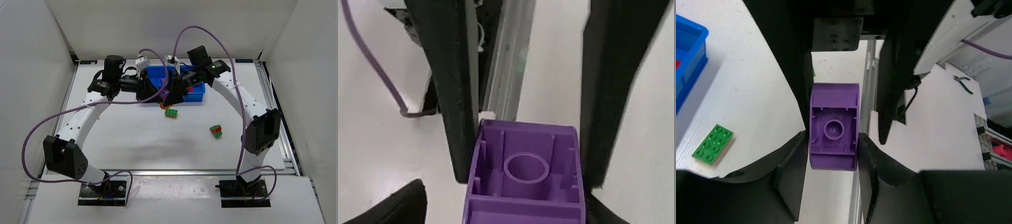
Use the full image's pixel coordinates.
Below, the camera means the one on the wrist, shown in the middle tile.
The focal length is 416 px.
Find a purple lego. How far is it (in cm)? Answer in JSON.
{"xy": [523, 212], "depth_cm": 11.0}
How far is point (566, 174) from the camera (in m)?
0.126
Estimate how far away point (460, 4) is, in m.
0.102
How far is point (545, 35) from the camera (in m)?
0.538
